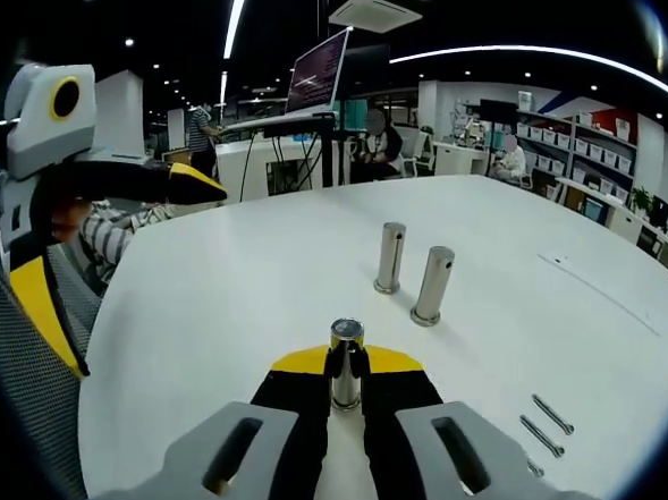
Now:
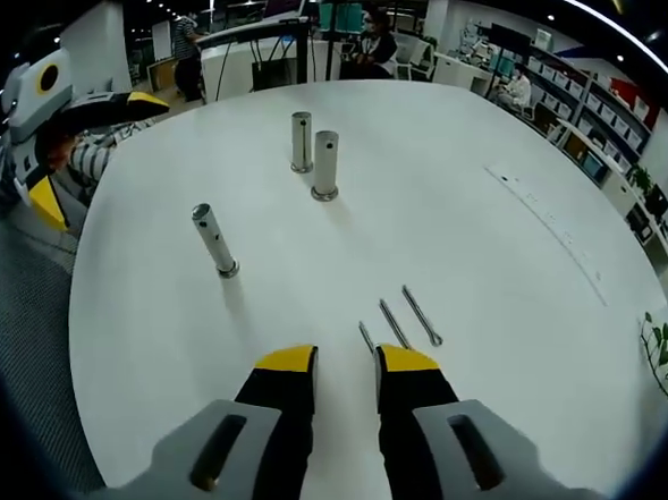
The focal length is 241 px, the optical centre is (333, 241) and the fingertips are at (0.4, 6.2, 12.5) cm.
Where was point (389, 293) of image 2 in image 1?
[524, 406]
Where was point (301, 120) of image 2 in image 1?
[396, 233]
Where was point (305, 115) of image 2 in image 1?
[399, 227]
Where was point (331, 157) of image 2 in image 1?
[446, 276]
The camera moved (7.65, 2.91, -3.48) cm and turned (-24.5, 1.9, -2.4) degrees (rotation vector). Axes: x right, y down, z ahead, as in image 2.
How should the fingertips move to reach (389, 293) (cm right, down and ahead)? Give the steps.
Same point in image 1: (524, 406)
Lens distortion: too large to triangulate
Depth by eye ≈ 16.8 cm
Right of the camera = (x - centre x) * depth / focal length = (389 - 333) * 16.8 / 241 = 3.9 cm
Down from the camera = (y - centre y) * depth / focal length = (293 - 241) * 16.8 / 241 = 3.6 cm
From the fingertips = (right, down, depth) - fingertips = (3.9, 3.6, 16.8) - (0.4, 6.2, 12.5) = (3.5, -2.6, 4.3) cm
Would the fingertips close on that exact spot? no
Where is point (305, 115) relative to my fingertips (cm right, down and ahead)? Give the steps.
Same point in image 1: (399, 227)
Lens distortion: large, but it mostly cancels out here
With the camera's turn undone = (399, 227) rotated by (24.5, -1.9, 2.4) degrees = (401, 118)
Parallax in x = 401 - 305 = 96 px
Pixels from centre = 401 - 333 = 68 px
Depth = (focal length * move right - pixels from centre * move ahead) / parallax = (241 * 7.65 - 68 * (-3.48)) / 96 = (1843.65 - (-236.64)) / 96 = 2080.29 / 96 = 21.7 cm
Right of the camera ≈ -2.8 cm
Down from the camera ≈ -12.7 cm
From the fingertips = (right, down, depth) - fingertips = (-2.8, -12.7, 21.7) - (0.4, 6.2, 12.5) = (-3.2, -18.9, 9.2) cm
Would the fingertips close on that exact spot? no
